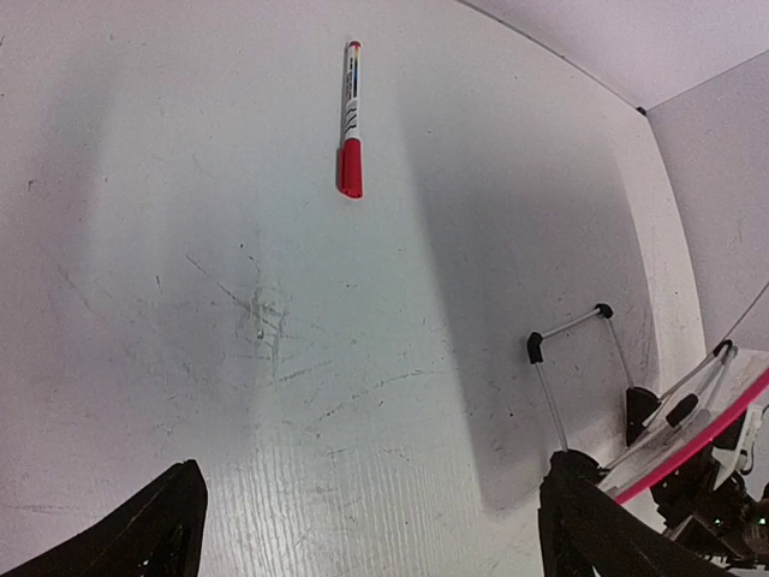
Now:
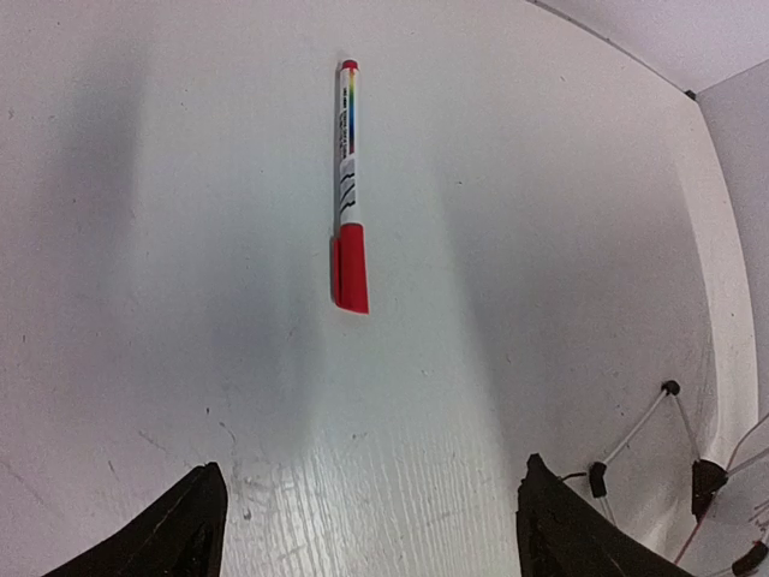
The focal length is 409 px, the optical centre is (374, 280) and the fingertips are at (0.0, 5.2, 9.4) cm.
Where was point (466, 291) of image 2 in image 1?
[430, 200]
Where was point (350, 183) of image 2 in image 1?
[353, 114]
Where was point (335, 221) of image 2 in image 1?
[341, 138]
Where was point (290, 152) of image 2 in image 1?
[312, 92]
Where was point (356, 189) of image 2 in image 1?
[357, 118]
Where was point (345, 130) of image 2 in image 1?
[351, 83]
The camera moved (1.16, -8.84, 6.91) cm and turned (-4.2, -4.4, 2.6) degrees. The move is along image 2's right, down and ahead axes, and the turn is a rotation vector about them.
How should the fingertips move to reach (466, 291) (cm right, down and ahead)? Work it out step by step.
Same point in image 1: (430, 200)
Lens distortion: small
Corrected for the turn = (430, 200) rotated by (4.2, 4.4, -2.6) degrees = (459, 164)
Disparity in y = 164 - 291 = -127 px
Pixels from centre = 164 - 280 = -116 px
Depth = (focal length × move down - pixels from centre × move ahead) / disparity = (409 × (-8.84) - (-116) × 6.91) / (-127) = (-3615.56 - (-801.56)) / (-127) = -2814 / (-127) = 22.2 cm
Right of the camera = (x - centre x) × depth / focal length = (466 - 374) × 22.2 / 409 = 5.0 cm
Down from the camera = (y - centre y) × depth / focal length = (291 - 280) × 22.2 / 409 = 0.6 cm
Offset = (right, down, depth) - fingertips = (5.0, 0.6, 22.2) - (0.0, 5.2, 9.4) = (5.0, -4.6, 12.8) cm
Would closing now pinch that exact spot? no
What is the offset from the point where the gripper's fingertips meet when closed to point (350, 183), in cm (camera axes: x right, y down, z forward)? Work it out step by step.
Same point in image 1: (353, 114)
Lens distortion: too large to triangulate
Depth ≈ 19.6 cm
Right of the camera ≈ -1.2 cm
Down from the camera ≈ -4.8 cm
Offset = (right, down, depth) - fingertips = (-1.2, -4.8, 19.6) - (0.0, 5.2, 9.4) = (-1.2, -10.0, 10.2) cm
Would closing now pinch that exact spot? no
